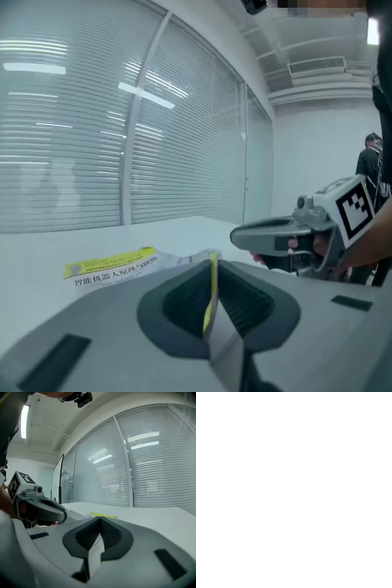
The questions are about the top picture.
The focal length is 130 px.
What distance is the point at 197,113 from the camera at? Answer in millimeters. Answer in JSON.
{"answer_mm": 769}
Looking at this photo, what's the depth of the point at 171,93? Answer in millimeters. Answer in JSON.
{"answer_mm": 625}
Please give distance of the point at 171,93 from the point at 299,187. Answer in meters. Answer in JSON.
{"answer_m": 2.187}
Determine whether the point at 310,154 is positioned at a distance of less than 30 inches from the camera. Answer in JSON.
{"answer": false}
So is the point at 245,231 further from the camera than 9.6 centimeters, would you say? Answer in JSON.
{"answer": true}
